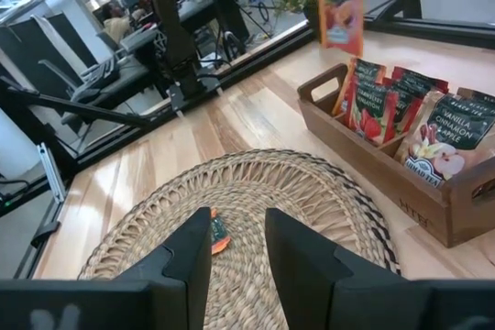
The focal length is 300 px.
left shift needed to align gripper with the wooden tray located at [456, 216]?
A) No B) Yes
A

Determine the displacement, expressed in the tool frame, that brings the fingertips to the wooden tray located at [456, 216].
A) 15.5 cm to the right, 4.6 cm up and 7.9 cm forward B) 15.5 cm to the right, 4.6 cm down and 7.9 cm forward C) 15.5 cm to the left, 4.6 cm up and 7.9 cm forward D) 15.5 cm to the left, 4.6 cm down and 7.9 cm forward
B

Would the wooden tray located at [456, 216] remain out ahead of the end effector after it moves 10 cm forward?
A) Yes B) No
B

